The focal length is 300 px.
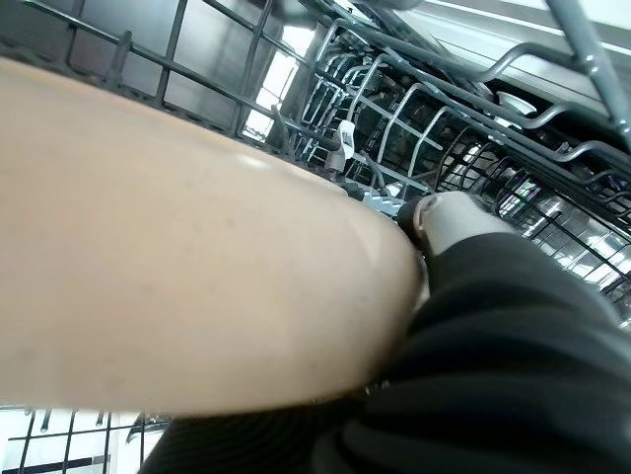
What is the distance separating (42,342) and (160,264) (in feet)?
0.061

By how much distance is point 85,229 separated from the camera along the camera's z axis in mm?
45

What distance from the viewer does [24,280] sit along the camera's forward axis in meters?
0.042

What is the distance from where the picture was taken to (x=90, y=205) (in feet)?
0.151

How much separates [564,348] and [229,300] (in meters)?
0.054

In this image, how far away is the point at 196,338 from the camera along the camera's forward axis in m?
0.051

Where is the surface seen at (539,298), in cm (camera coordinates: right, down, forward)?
(4.2, 1.0, 5.4)

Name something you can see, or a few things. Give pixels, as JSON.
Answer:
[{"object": "cream plate", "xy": [177, 247]}]

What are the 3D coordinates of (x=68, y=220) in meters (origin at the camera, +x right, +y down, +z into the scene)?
(-0.035, -0.003, 0.045)

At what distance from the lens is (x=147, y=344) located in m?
0.048

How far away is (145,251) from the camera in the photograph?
0.048 metres

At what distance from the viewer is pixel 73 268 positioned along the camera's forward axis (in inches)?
1.74

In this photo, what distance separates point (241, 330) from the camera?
5.4cm
